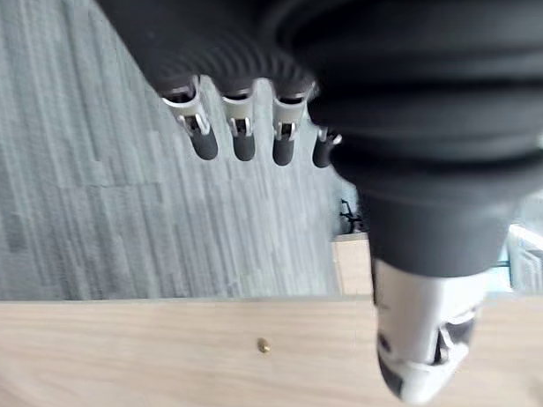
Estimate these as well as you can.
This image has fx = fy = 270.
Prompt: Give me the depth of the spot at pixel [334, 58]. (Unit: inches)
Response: approx. 1.8 in

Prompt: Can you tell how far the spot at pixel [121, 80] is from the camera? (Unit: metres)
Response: approx. 0.842 m

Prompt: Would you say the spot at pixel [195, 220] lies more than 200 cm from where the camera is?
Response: no

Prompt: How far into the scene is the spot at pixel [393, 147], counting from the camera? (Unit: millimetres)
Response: approx. 49 mm

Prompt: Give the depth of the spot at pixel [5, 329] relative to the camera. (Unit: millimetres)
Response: approx. 260 mm

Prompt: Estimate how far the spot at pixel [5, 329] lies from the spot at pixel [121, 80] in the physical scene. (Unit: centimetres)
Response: approx. 79.3 cm

